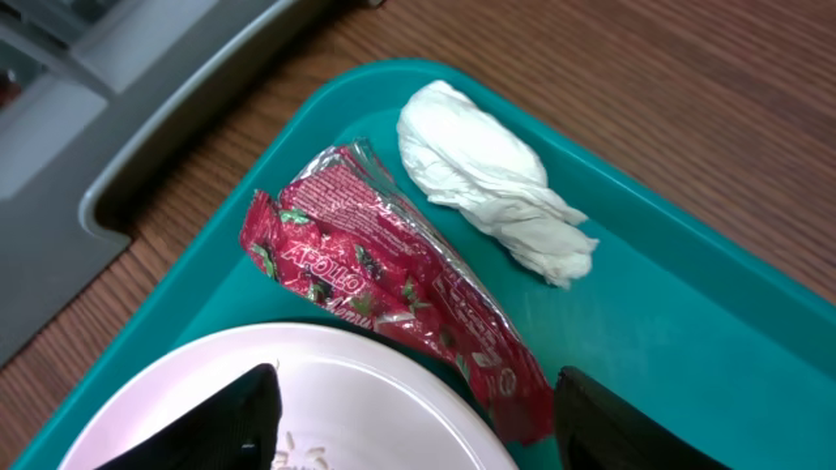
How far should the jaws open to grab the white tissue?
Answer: roughly 0.034 m
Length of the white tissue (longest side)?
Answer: roughly 0.085 m
